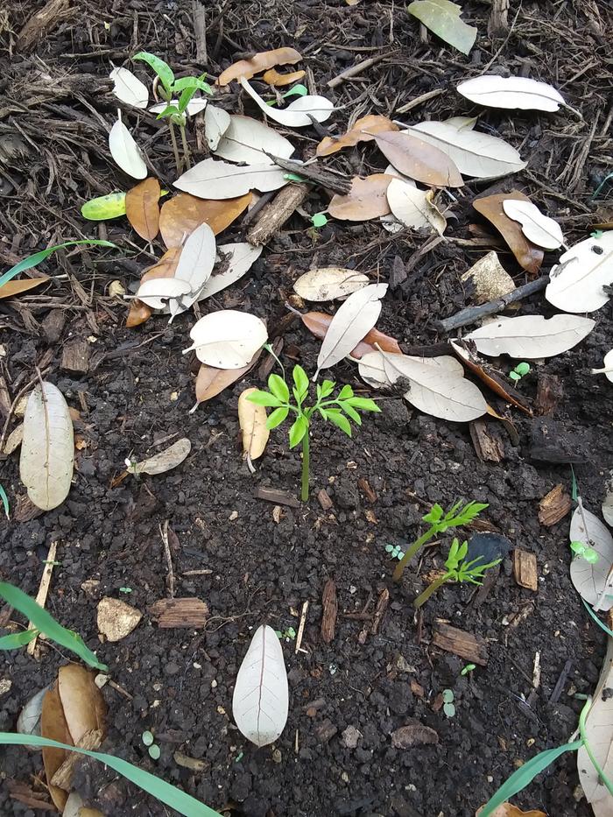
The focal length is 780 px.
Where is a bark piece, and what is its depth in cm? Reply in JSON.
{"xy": [329, 611], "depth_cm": 33.1}
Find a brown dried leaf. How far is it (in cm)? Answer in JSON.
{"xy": [364, 343], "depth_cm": 38.8}
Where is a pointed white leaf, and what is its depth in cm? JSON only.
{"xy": [47, 447], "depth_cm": 35.9}
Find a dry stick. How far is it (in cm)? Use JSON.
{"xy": [492, 306], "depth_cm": 39.6}
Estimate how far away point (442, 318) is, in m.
0.396
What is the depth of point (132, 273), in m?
0.410
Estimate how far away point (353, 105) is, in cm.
45.7
